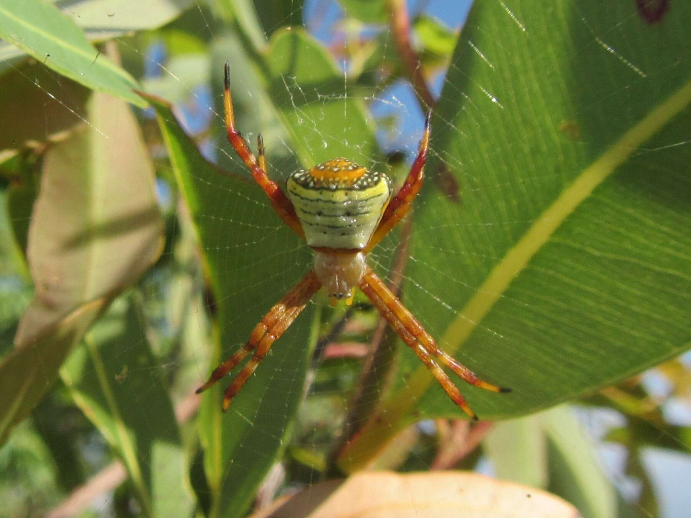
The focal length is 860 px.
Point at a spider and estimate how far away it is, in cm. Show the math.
Pixel: (340, 253)
Edges: (227, 65), (473, 418)
Span in the image = sqrt((473 - 227)^2 + (418 - 65)^2) = 430 px
Actual span ≈ 4.2 cm
Distance from the camera = focal length * actual span / span in the image = 860 * 4.2 / 430 = 8.4 cm
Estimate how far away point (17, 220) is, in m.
0.09
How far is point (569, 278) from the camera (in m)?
0.07
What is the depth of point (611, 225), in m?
0.07
